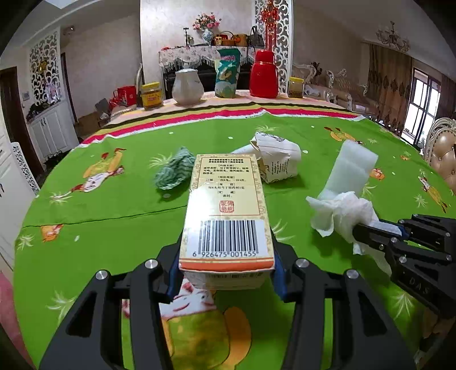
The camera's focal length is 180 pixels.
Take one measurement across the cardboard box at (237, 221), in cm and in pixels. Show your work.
Physical size: about 4.9 cm
Endpoints: (185, 221), (268, 221)
Size in pixels = 268 - 185 = 83 px
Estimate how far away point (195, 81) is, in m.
0.58
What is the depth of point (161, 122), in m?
0.47
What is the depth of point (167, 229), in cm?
18.6
